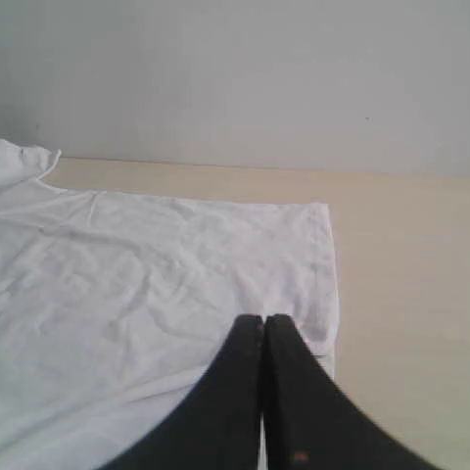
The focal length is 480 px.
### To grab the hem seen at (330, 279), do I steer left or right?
Right.

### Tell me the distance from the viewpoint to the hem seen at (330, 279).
0.465 m.

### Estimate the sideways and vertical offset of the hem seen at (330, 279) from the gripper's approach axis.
0.070 m right, then 0.148 m down.

